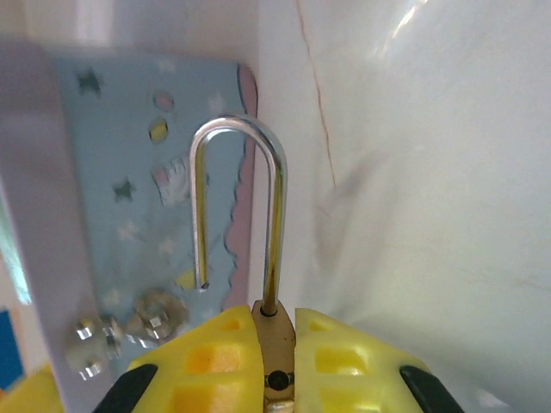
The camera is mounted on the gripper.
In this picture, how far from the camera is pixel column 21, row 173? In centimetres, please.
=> Approximately 7.1 cm.
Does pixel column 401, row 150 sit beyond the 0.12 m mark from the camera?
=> No.
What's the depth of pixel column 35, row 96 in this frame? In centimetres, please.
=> Approximately 6.9 cm.
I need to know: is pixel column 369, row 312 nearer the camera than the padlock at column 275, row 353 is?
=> No.
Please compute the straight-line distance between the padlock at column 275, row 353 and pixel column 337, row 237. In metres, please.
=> Approximately 0.042 m.
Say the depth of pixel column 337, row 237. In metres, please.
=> Approximately 0.101 m.
